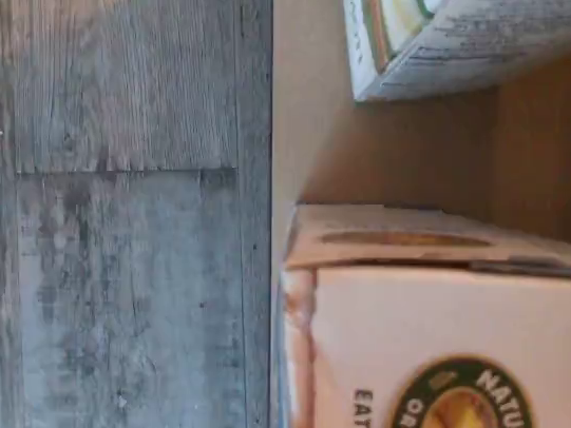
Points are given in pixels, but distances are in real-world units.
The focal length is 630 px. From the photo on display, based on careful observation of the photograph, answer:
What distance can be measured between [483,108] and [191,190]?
6.73 inches

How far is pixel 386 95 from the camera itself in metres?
0.262

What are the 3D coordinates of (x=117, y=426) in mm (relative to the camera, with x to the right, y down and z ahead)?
(-100, 127, 380)

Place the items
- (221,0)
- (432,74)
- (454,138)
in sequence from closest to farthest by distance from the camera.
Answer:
(432,74), (454,138), (221,0)

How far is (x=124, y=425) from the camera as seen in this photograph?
0.380m

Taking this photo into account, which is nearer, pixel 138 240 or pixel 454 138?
pixel 454 138

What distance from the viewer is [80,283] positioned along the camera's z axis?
37.8 cm

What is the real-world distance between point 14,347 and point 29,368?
1.5cm

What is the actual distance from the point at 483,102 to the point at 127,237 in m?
0.213

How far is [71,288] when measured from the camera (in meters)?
0.378

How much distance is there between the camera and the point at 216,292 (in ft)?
1.230

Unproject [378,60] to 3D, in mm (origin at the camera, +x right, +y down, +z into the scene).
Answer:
(29, -48, 201)

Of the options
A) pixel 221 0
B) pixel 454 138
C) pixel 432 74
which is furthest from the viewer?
pixel 221 0

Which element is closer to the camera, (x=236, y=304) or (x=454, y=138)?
(x=454, y=138)

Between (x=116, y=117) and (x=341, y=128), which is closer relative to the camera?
(x=341, y=128)

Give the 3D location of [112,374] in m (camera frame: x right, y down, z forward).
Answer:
(-0.103, 0.096, 0.379)

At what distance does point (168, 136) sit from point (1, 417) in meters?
0.197

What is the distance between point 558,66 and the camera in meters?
0.285

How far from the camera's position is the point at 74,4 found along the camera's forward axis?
37.2cm

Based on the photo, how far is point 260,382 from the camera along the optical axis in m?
0.376

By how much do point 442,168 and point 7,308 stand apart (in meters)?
0.265

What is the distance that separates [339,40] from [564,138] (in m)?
0.109

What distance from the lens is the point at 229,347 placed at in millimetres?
376
